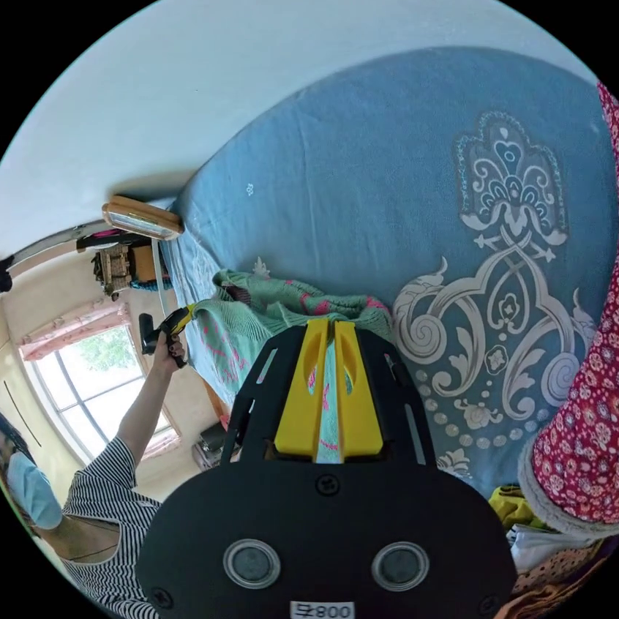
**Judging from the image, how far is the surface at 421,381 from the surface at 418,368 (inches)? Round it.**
1 in or so.

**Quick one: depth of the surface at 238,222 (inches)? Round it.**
Looks like 21 in.

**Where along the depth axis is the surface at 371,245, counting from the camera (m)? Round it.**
Estimated at 0.29 m.

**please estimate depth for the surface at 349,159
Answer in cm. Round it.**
I'd say 27 cm.

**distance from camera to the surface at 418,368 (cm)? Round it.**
That's 28 cm.

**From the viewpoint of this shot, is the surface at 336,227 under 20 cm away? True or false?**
false

